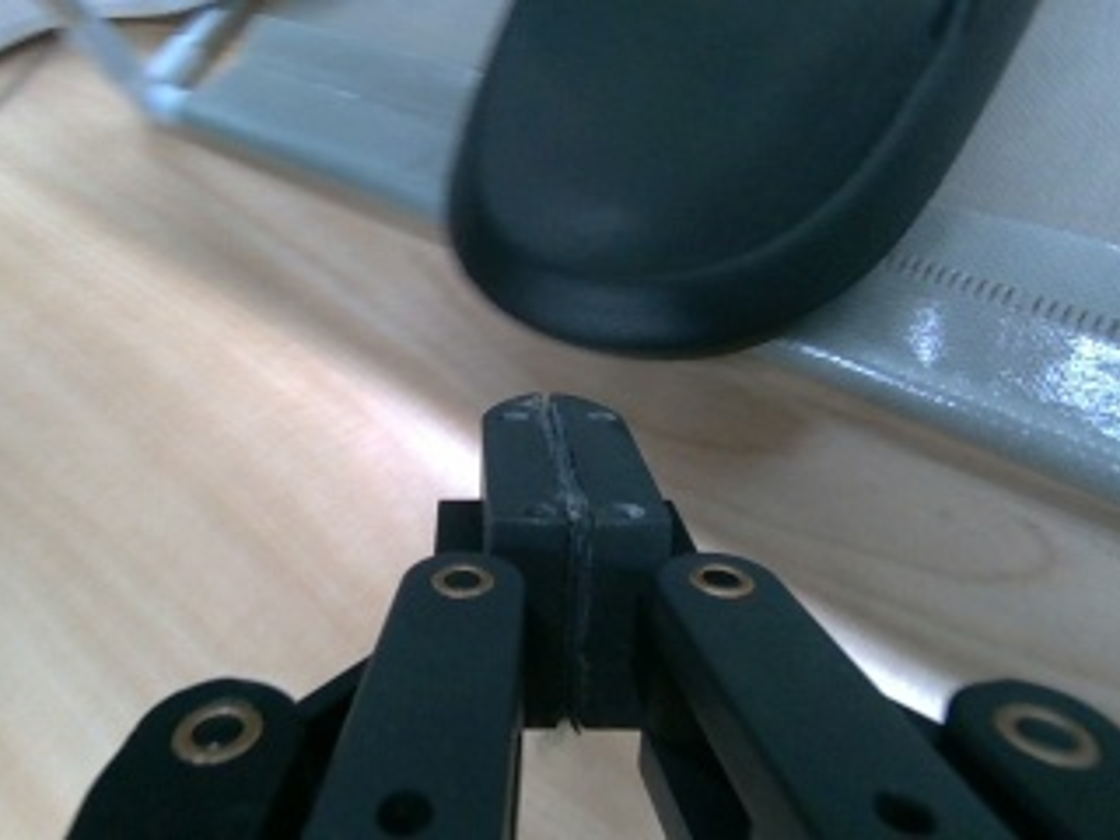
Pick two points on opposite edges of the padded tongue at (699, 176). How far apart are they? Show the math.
Real size ≈ 8.2 cm
Edges: (456, 176), (939, 176)
Apparent size = 939 - 456 = 483 px
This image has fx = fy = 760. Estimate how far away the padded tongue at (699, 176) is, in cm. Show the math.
Depth = focal length * real size / apparent size = 760 * 8.2 / 483 = 12.9 cm
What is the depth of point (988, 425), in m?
0.13
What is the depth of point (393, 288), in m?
0.18
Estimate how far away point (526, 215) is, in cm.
13.4
